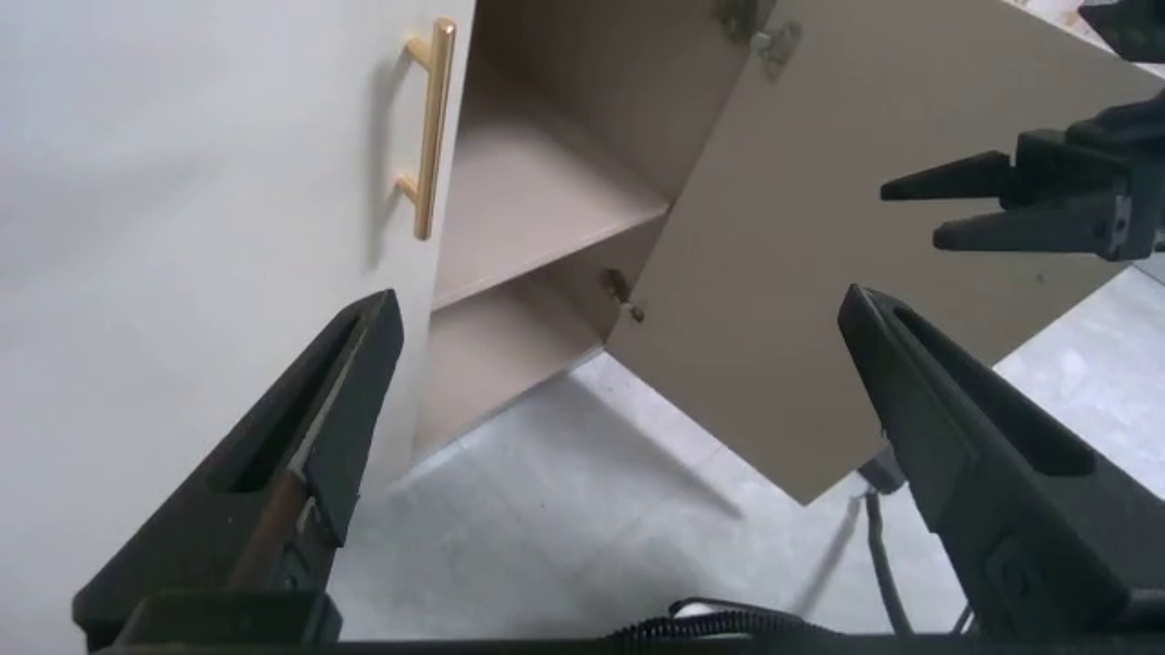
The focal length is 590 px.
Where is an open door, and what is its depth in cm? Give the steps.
Position in the image: (856, 217)
Edges: (703, 150), (1048, 324)
Span in pixels = sqrt((1048 - 703)**2 + (324 - 150)**2) = 386 px
True span ~ 39.6 cm
Distance = focal length * true span / span in pixels = 590 * 39.6 / 386 = 60.5 cm
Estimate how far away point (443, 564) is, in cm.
80.9
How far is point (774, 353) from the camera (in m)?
0.770
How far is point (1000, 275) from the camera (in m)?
0.557
